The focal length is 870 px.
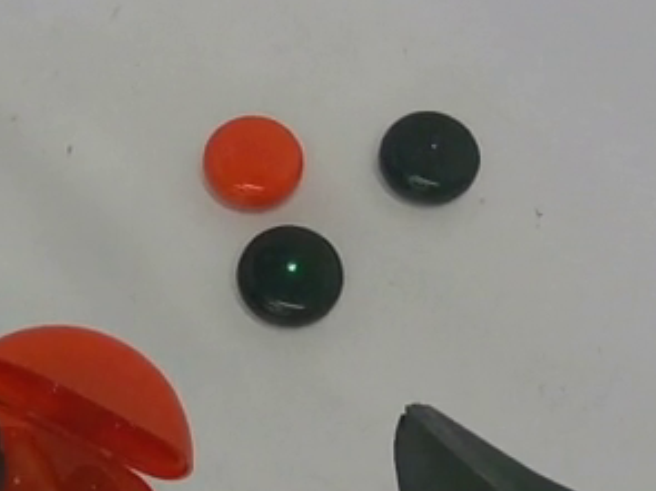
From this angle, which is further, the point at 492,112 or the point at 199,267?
the point at 492,112

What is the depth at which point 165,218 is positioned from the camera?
0.421 m

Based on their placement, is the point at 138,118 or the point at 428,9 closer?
the point at 138,118

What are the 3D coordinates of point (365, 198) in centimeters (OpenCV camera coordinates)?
(1.7, -2.2, 44.1)

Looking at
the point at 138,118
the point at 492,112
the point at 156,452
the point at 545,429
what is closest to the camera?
the point at 156,452

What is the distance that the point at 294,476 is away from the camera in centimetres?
37.2

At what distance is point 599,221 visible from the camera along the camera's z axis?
1.487 feet

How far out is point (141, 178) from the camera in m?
0.430

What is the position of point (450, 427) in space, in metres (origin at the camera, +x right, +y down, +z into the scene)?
(0.018, 0.028, 0.132)

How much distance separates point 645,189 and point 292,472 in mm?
234

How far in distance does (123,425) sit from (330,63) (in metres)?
0.349

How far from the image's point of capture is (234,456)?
0.372 meters

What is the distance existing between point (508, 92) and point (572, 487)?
21.0 cm

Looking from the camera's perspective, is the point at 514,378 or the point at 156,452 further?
the point at 514,378

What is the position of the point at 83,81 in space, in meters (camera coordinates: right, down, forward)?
(-0.130, -0.087, 0.453)

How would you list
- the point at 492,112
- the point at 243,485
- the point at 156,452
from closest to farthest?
the point at 156,452, the point at 243,485, the point at 492,112

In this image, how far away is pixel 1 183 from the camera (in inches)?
16.47

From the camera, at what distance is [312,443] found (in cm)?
38.0

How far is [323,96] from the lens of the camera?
46.7cm

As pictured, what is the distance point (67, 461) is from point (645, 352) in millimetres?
328

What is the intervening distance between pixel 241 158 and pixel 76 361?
275 mm

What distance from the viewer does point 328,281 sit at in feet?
1.305

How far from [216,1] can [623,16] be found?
22.6cm
